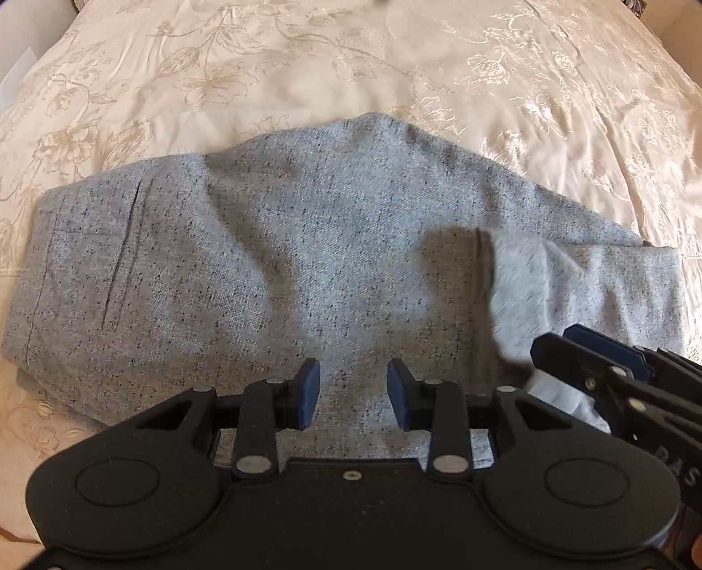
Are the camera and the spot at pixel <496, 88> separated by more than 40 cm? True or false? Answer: false
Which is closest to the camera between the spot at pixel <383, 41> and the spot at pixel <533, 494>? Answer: the spot at pixel <533, 494>
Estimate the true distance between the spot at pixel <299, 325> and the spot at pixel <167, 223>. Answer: 11.3 cm
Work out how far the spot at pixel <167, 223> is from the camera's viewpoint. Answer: 19.7 cm
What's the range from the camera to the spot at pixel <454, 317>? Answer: 21.1 cm
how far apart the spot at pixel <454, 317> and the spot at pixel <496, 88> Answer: 26.5 cm
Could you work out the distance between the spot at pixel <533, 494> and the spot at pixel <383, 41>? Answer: 38.9 cm
